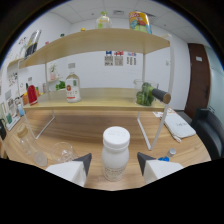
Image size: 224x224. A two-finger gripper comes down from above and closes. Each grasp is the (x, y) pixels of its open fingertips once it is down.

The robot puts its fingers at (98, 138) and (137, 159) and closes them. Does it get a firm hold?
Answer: Yes

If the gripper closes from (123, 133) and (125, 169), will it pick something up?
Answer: Yes

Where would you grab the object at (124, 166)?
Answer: [[95, 148], [134, 151]]

